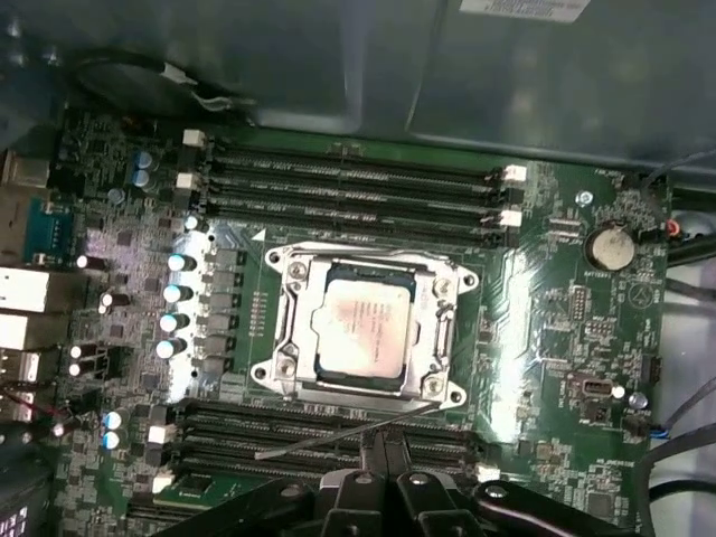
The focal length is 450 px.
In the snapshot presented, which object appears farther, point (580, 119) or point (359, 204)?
point (359, 204)

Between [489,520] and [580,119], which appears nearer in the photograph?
[489,520]

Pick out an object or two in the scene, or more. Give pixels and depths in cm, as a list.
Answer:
- small silvery-beige square cpu [364, 324]: 20.7 cm

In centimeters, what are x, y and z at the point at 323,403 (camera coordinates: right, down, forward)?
(-1.6, 6.2, 21.3)

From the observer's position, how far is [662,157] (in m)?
0.202

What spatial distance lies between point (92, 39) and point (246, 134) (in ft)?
0.247

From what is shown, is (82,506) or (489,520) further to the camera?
(82,506)

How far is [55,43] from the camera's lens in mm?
158

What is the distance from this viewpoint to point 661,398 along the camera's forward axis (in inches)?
8.89

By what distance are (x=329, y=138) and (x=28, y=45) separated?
0.400 ft

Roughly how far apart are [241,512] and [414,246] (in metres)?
0.149

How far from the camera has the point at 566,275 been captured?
0.708 ft

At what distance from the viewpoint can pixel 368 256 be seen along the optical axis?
21.5 cm

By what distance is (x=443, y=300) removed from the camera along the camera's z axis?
210 millimetres

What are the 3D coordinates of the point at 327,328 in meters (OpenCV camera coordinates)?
(-0.014, 0.025, 0.208)

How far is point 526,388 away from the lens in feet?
0.701

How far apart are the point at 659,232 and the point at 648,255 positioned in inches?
0.61

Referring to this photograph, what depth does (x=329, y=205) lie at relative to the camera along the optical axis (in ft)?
0.703
